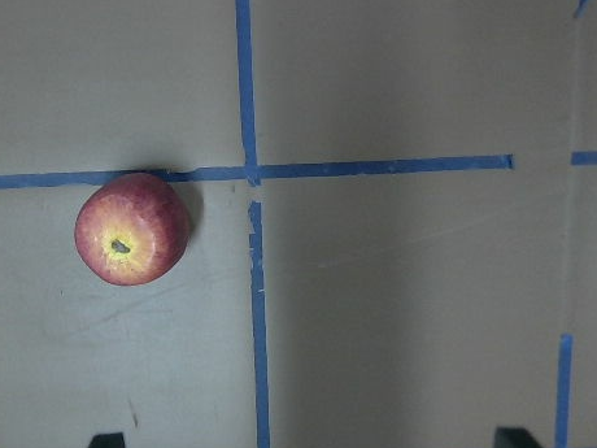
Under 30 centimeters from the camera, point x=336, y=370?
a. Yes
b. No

b.

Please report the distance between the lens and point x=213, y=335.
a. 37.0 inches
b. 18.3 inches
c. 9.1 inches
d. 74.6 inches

b.

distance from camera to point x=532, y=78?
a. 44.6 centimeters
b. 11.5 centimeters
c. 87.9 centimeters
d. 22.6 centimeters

a.

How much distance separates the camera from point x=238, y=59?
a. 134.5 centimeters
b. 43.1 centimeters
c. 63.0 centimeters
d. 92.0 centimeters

b.

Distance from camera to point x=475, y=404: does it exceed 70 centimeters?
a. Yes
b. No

b.

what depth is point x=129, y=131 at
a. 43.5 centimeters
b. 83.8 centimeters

a.

